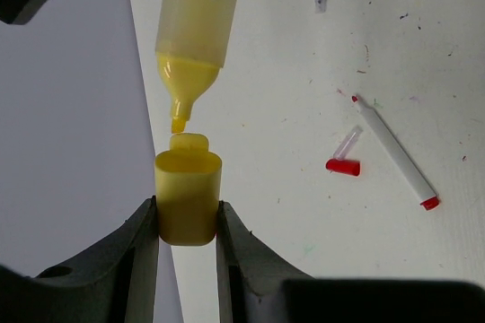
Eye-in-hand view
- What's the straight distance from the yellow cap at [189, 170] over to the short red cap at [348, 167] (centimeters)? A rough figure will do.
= 24
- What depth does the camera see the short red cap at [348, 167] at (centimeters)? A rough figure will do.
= 32
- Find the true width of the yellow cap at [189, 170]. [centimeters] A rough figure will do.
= 2
